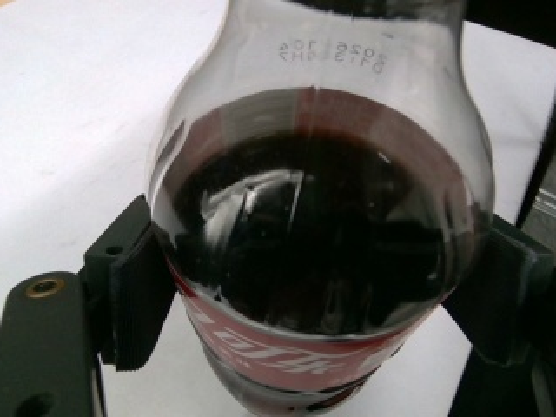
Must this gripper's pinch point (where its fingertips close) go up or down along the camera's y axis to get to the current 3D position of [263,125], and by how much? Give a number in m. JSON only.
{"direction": "up", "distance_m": 0.022}

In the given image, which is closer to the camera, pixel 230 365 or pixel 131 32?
pixel 230 365

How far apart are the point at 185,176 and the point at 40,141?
9.83 inches

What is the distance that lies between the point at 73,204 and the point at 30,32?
0.22 meters

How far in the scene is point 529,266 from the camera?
0.07m

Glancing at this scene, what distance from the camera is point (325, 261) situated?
0.06 m

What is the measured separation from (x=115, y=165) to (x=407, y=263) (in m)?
0.24

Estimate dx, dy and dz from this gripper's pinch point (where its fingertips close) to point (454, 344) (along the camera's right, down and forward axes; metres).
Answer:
(0.085, 0.064, 0.085)

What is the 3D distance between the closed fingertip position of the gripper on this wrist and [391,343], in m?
0.05

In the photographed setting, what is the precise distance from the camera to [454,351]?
0.20 meters

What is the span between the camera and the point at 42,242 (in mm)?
219

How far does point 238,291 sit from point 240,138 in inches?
1.07

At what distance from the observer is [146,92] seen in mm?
301

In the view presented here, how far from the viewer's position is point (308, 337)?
68mm

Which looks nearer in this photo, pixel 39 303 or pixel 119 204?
pixel 39 303

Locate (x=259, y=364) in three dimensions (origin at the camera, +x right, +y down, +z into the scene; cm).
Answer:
(-0.4, 3.3, 7.9)

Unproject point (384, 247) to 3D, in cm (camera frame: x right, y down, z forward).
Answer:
(1.8, 0.7, 6.5)

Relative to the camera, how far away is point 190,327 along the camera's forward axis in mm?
196

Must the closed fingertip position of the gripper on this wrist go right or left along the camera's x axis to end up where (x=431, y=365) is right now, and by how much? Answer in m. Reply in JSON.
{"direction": "right", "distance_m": 0.070}

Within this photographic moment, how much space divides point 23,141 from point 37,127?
15 millimetres

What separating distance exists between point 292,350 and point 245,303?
14mm

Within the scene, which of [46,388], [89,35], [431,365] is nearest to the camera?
[46,388]

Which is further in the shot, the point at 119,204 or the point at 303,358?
the point at 119,204

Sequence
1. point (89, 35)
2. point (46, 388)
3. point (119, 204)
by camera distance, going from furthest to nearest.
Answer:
point (89, 35), point (119, 204), point (46, 388)

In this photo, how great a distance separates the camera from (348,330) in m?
0.07

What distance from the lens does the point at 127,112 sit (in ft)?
0.94

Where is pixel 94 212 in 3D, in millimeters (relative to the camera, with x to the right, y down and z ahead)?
(-114, 3, 233)
